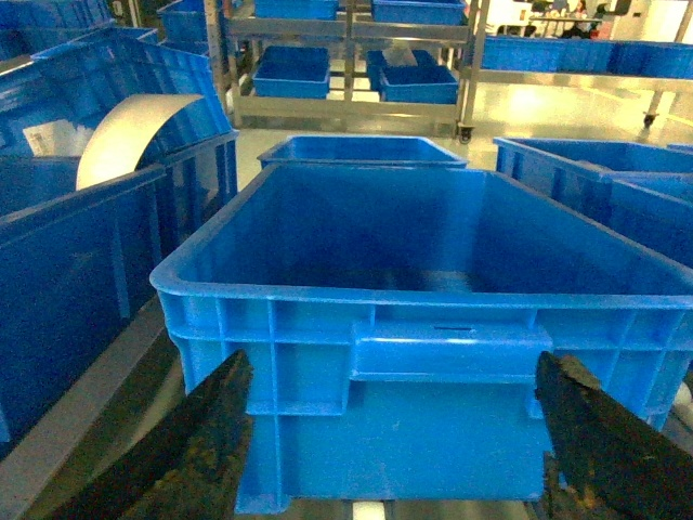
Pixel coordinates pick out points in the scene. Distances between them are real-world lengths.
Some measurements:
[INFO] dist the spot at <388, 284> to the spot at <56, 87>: 51.8 cm
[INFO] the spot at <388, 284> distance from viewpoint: 61.9 cm
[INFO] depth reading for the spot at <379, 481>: 27.9 cm
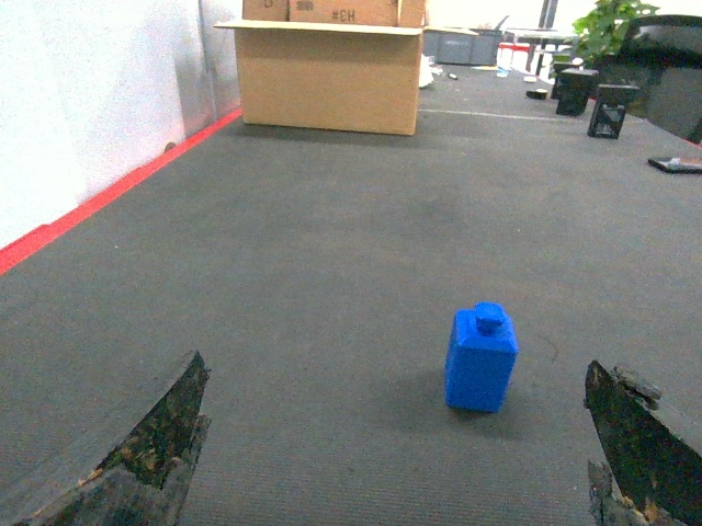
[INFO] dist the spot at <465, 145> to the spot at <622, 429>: 110.0 cm
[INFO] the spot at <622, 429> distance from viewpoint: 8.8 cm
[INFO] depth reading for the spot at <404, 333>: 45.8 cm
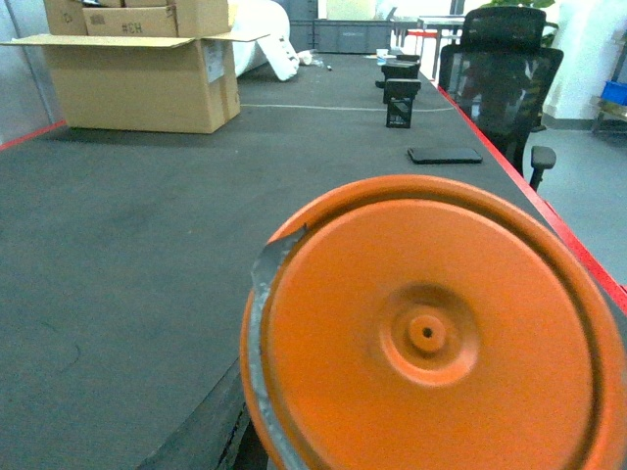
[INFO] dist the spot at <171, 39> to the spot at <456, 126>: 83.5 cm
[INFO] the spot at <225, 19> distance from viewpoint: 116.2 cm
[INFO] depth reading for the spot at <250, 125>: 121.1 cm
